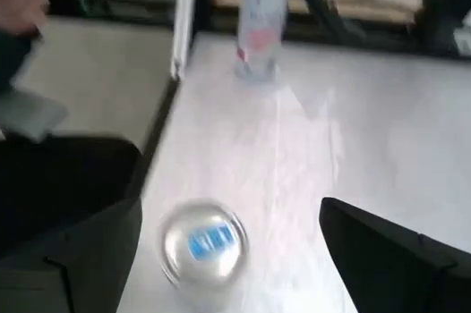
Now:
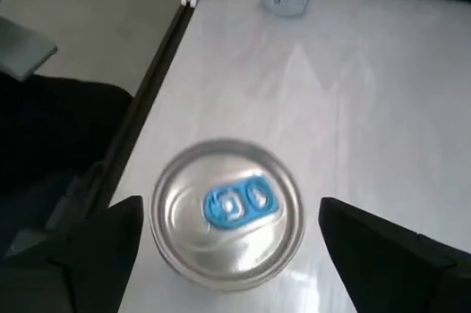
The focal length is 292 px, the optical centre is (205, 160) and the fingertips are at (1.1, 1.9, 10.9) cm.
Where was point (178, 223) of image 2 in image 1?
[175, 253]
